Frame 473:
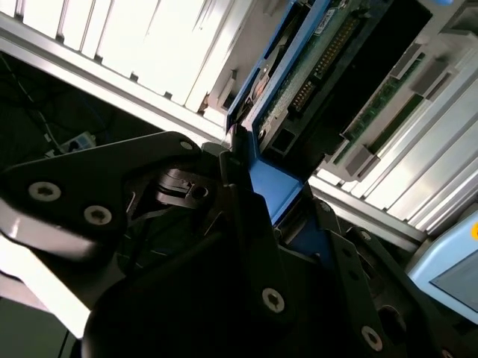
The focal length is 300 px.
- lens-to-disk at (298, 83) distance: 0.125 m
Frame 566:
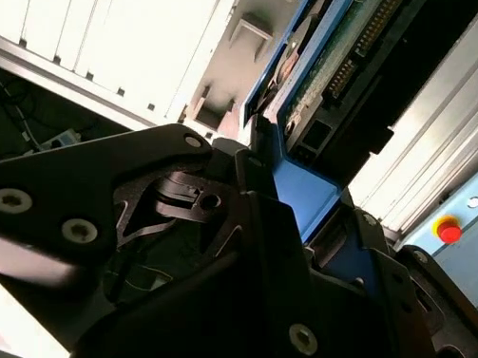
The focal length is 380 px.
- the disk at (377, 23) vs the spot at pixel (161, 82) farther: the spot at pixel (161, 82)
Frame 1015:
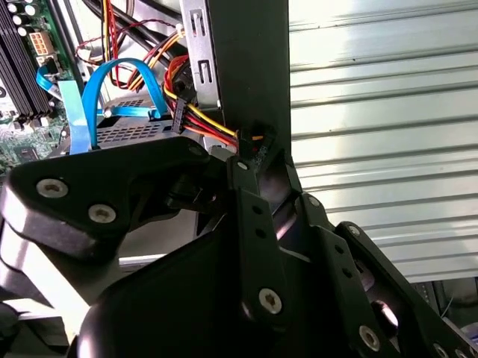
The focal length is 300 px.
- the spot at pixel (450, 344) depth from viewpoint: 0.081 m
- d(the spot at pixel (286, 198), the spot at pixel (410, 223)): 0.386 m
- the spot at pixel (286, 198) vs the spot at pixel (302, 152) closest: the spot at pixel (286, 198)
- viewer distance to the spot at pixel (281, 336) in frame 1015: 0.061 m
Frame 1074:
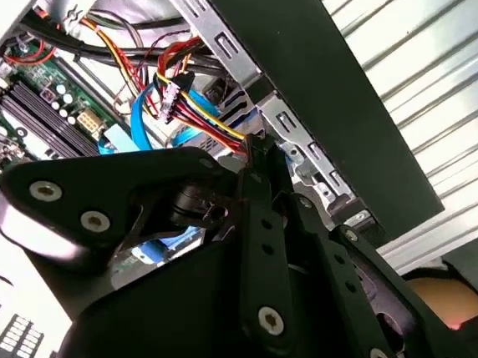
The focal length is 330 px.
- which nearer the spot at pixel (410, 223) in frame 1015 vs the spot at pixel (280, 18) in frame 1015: the spot at pixel (280, 18) in frame 1015
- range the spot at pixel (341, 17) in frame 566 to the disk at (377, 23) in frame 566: 0.033 m
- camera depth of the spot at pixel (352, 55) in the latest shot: 0.146 m
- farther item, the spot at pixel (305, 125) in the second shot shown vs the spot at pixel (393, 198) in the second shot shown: the spot at pixel (393, 198) in the second shot shown
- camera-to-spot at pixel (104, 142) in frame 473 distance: 1.246 m
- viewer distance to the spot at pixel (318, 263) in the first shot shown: 0.094 m
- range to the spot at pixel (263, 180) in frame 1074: 0.122 m
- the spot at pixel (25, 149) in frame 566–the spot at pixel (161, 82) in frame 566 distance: 1.207 m
